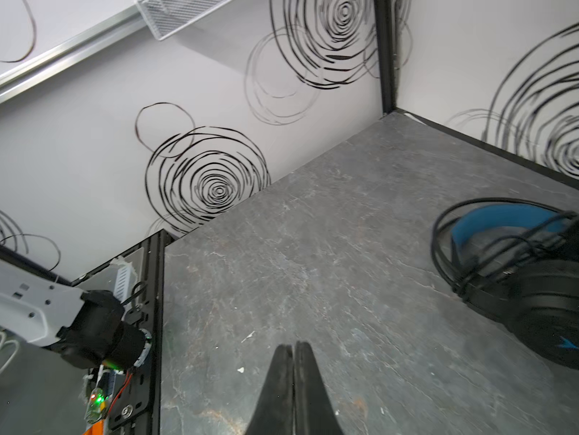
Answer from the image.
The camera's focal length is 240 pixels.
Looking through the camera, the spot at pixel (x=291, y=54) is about 22.2 in away.
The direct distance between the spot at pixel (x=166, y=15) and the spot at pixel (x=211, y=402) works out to 22.5 in.
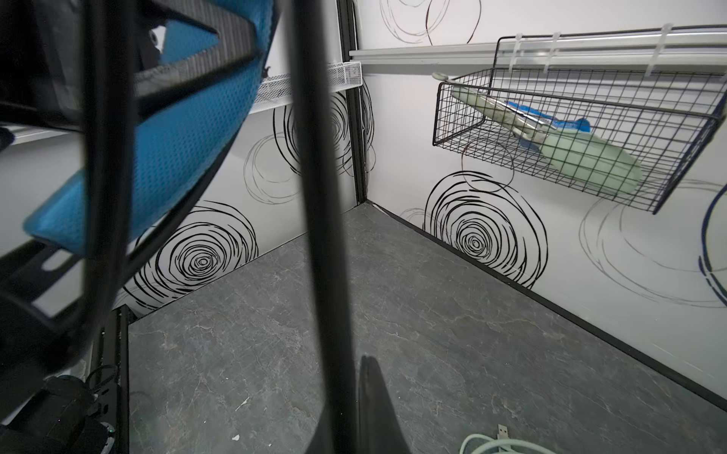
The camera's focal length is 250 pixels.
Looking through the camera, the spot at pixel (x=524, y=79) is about 16.2 in away.
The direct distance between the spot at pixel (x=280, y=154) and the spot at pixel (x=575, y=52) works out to 25.0 in.
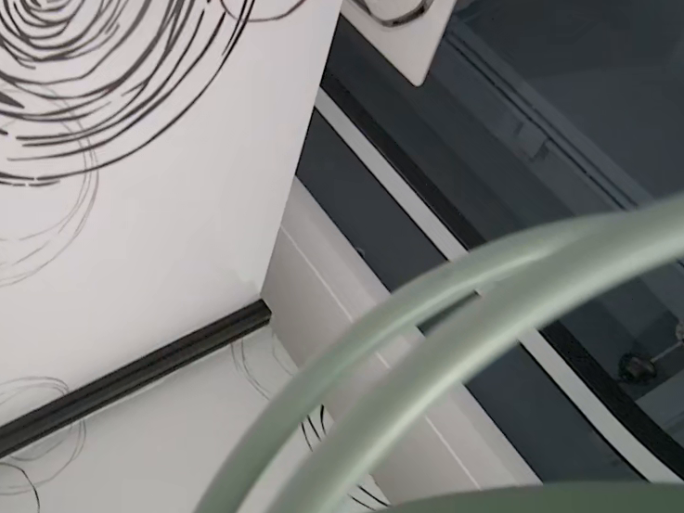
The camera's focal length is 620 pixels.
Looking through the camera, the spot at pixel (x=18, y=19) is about 16.2 in away.
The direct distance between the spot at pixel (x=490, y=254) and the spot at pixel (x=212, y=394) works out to 32.3 in.
